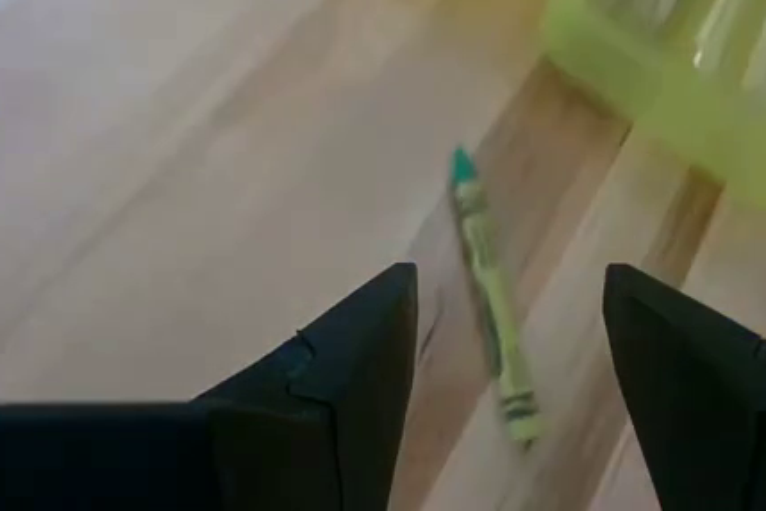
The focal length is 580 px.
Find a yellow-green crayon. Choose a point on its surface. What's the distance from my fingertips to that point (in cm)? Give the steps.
Where the fingertips would meet: pixel (520, 296), depth ≈ 11.0 cm
Yellow-green crayon: pixel (507, 365), depth ≈ 17.2 cm
Ahead = object depth − fingertip depth = 17.2 − 11.0 = 6.2 cm
Right of the fingertips ≈ 0.2 cm
Down from the fingertips ≈ 3.2 cm
Straight-line distance = √(ahead² + right² + down²) = √(6.2² + 0.2² + 3.2²) = 7.0 cm
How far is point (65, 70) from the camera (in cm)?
16.0
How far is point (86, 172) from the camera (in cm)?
15.3
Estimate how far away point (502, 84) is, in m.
0.204
